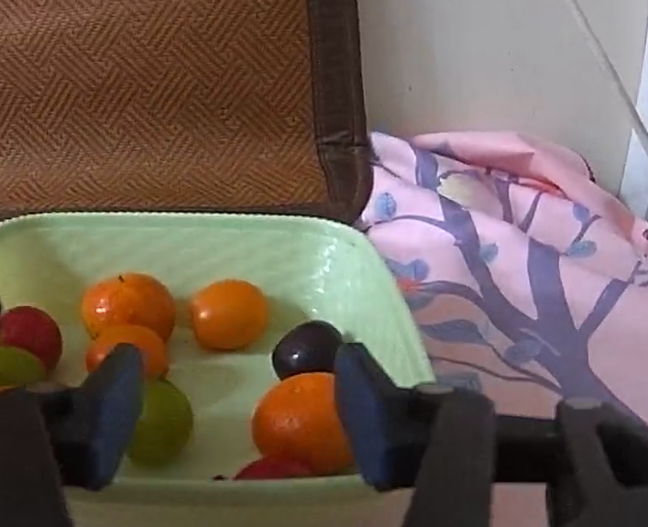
does point (471, 188) sit further than 1000 mm away from the lens
Answer yes or no.
=> no
Where along the depth axis is point (626, 139), counting from the camera?
=> Maybe 537 mm.
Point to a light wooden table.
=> I can't tell, because I don't see any light wooden table.
